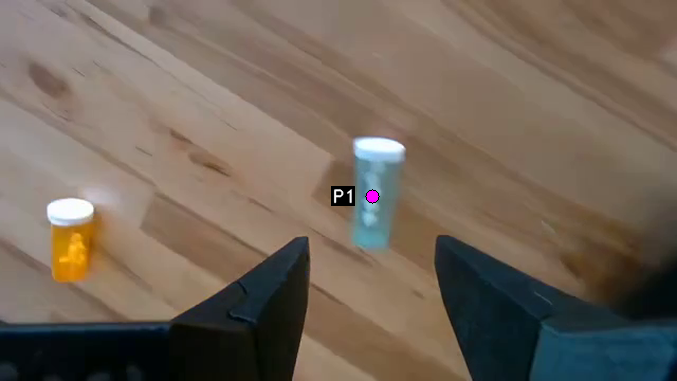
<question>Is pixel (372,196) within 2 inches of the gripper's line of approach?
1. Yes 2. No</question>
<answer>1.</answer>
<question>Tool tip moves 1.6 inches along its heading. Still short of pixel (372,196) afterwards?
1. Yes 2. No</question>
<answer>1.</answer>
